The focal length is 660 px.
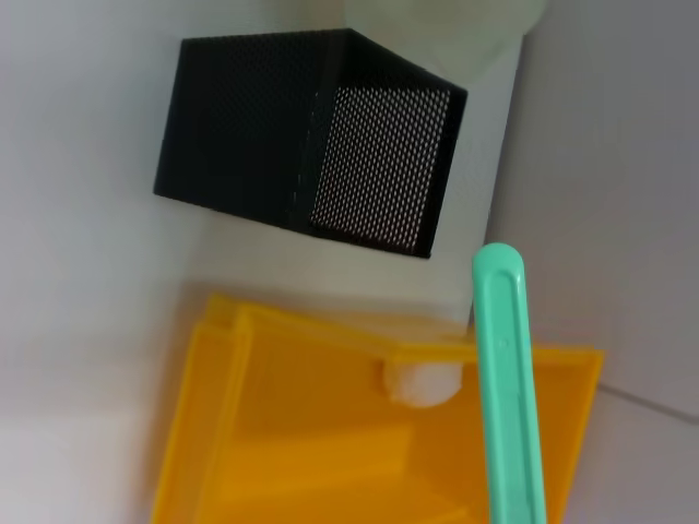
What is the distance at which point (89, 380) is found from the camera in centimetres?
30.2

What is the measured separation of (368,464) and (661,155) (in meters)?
0.274

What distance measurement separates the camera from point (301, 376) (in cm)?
39.1

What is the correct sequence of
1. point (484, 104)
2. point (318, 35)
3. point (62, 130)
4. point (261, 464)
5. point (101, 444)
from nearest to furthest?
point (318, 35), point (62, 130), point (101, 444), point (261, 464), point (484, 104)

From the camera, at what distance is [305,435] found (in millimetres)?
404

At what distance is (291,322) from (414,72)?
11.1cm

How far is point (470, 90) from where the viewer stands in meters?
0.446

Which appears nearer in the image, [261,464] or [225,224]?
[225,224]

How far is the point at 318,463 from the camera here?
41.7cm

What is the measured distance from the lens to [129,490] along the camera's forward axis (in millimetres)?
329

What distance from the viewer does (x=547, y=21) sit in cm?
46.1

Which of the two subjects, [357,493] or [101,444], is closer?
[101,444]

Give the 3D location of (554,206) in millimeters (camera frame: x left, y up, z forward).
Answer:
(-138, 40, 463)

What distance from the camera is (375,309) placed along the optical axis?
0.427 m

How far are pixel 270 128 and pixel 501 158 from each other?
283 mm

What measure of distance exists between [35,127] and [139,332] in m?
0.103

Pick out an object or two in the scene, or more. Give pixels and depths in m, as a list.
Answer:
- white paper ball (423,380): 0.402 m

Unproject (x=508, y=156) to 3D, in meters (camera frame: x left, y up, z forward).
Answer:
(-0.112, 0.079, 0.489)
